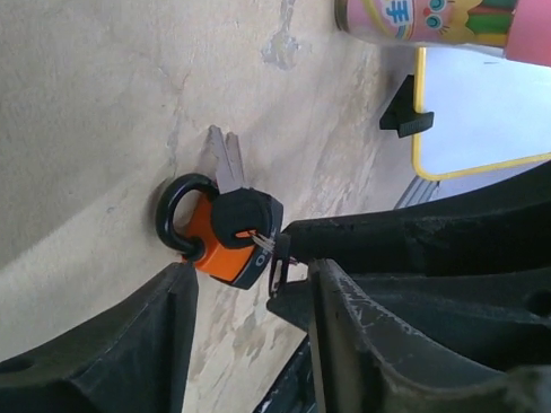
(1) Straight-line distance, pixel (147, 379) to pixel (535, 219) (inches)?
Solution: 5 in
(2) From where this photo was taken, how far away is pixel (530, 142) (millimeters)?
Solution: 404 mm
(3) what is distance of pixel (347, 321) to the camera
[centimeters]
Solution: 9 cm
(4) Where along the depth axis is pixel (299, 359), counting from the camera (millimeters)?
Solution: 393 mm
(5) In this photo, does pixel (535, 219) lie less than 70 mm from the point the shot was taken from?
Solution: nope
